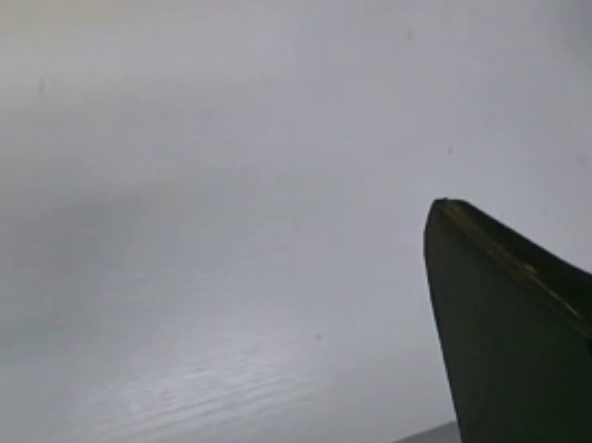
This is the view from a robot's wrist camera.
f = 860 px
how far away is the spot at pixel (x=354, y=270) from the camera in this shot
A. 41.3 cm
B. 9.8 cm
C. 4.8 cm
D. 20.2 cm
A
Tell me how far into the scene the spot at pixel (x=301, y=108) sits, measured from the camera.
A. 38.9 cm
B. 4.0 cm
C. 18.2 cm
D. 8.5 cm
A
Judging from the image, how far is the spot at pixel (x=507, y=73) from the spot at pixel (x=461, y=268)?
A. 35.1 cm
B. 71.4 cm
A
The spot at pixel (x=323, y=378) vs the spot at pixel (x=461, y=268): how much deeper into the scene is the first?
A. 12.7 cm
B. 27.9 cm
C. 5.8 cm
B
